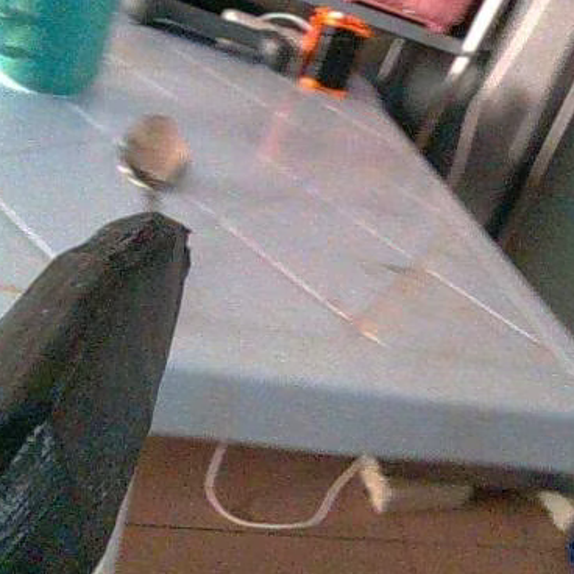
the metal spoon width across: 46 mm
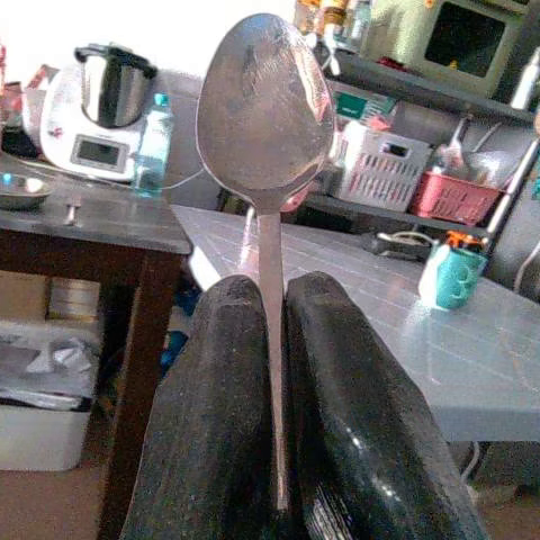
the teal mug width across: 83 mm
